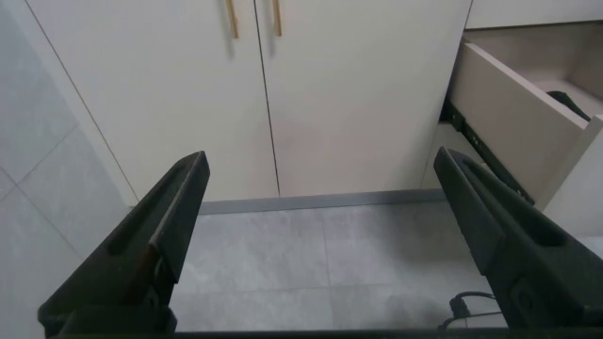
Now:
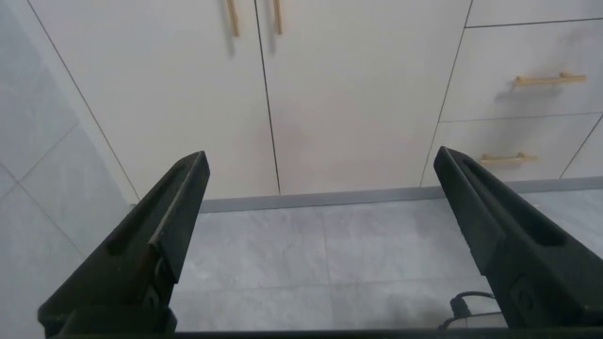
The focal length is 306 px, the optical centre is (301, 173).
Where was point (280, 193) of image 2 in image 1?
[279, 195]
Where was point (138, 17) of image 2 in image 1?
[137, 19]
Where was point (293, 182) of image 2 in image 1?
[292, 183]
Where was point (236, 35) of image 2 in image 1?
[235, 37]
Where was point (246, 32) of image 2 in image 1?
[245, 34]
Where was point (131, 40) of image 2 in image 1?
[130, 41]
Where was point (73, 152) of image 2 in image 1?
[72, 154]
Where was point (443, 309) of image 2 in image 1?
[442, 310]
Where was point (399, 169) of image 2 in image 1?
[398, 171]
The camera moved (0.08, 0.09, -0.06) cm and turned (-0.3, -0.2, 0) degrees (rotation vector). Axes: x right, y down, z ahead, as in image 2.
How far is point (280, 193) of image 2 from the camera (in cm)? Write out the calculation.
Same point in image 1: (279, 195)
Lens distortion: small
Without the rotation = (279, 195) rotated by (0.3, 0.2, 0) degrees = (280, 193)
Shift in x = 280 - 280 = 0 px, too small to triangulate
Estimated depth ≈ 89.1 cm
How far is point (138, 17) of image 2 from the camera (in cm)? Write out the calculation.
Same point in image 1: (137, 19)
Lens distortion: small
Without the rotation = (137, 19) rotated by (0.3, 0.2, 0) degrees = (138, 17)
Shift in x = 138 - 138 = 0 px, too small to triangulate
Estimated depth ≈ 55.6 cm
